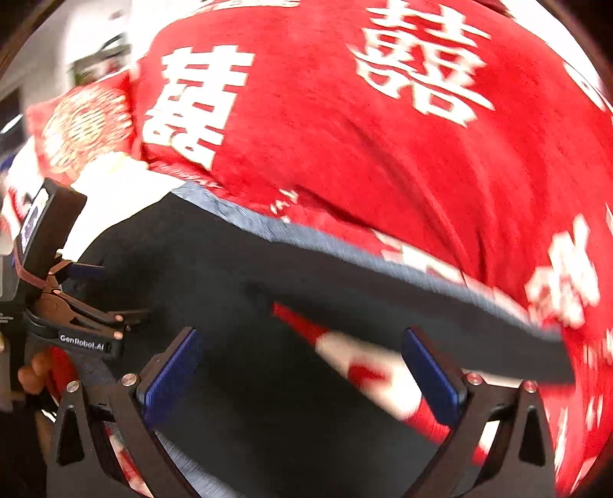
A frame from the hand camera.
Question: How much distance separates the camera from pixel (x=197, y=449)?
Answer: 13.2 cm.

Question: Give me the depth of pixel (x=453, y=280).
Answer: 32.9 cm.

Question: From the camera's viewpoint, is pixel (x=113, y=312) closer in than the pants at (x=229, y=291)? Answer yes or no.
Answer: Yes.

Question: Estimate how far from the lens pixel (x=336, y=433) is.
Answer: 15.0 cm.

